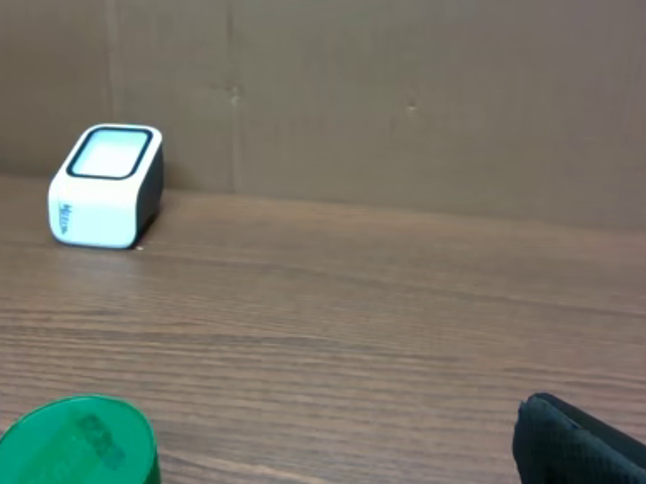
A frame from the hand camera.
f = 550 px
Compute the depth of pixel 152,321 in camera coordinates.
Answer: 0.416 meters.
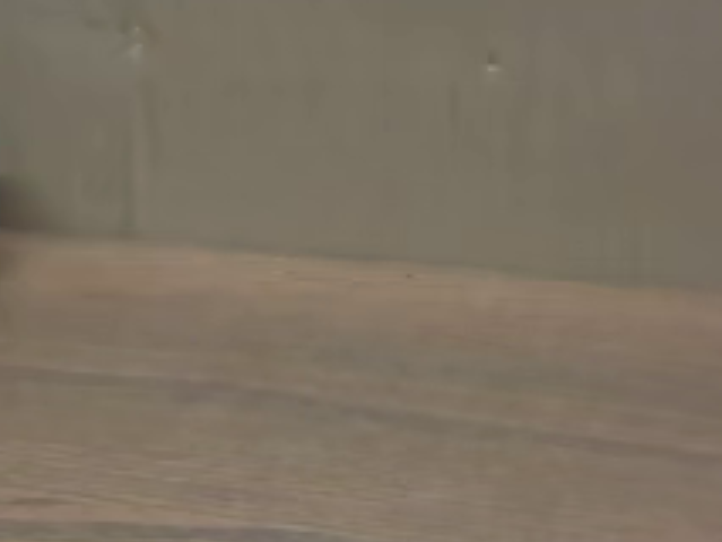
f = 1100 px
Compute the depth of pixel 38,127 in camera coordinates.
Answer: 0.624 meters.
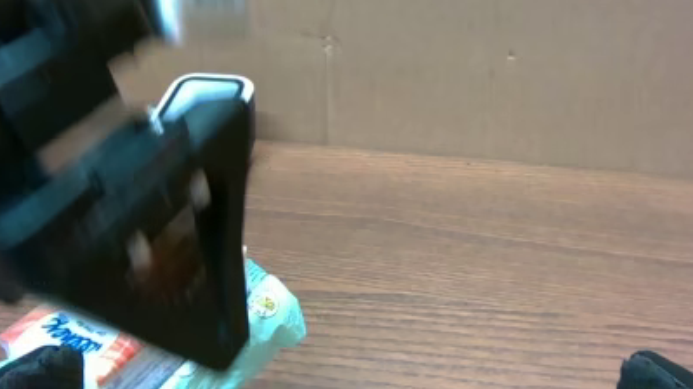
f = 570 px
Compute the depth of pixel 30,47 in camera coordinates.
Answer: 0.127 meters.
